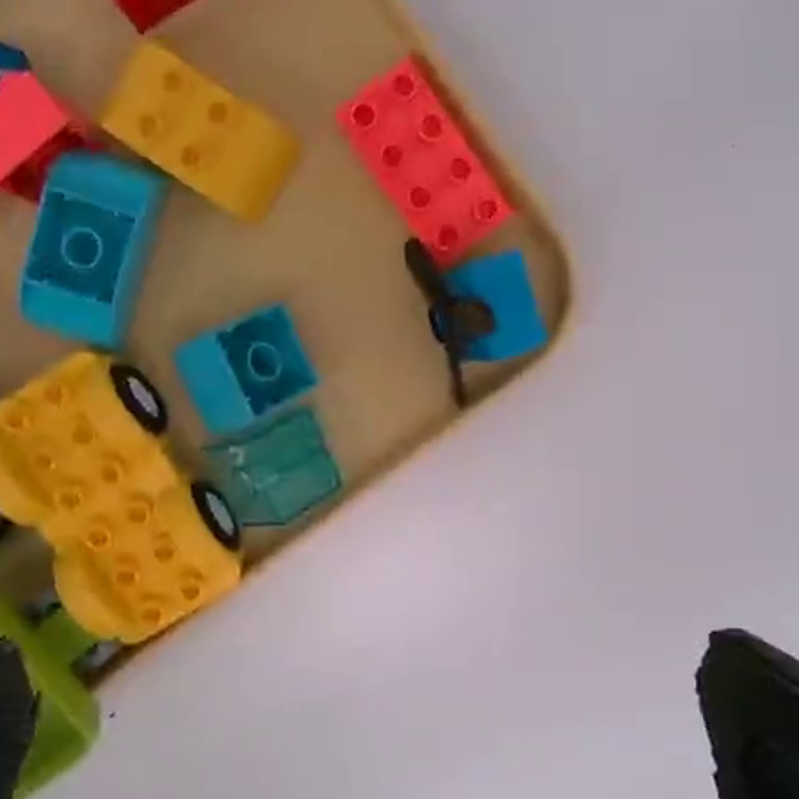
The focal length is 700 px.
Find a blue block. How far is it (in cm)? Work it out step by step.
Position in the image: (95, 234)
Endpoints: (64, 334), (116, 158)
Size in the image = √((116 - 64)² + (334 - 158)²) = 184 px
Real size ≈ 6.1 cm
Depth = focal length × real size / size in the image = 700 × 6.1 / 184 = 23.2 cm
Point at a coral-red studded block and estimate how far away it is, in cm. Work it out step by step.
Position in the image: (399, 127)
Endpoints: (370, 83), (477, 241)
Size in the image = √((477 - 370)² + (241 - 83)²) = 191 px
Real size ≈ 6.3 cm
Depth = focal length × real size / size in the image = 700 × 6.3 / 191 = 23.1 cm
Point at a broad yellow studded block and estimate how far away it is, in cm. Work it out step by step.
Position in the image: (214, 141)
Endpoints: (121, 81), (282, 184)
Size in the image = √((282 - 121)² + (184 - 81)²) = 191 px
Real size ≈ 6.0 cm
Depth = focal length × real size / size in the image = 700 × 6.0 / 191 = 22.0 cm
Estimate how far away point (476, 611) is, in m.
0.272
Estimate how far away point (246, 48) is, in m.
0.239
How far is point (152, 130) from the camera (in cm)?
22.5
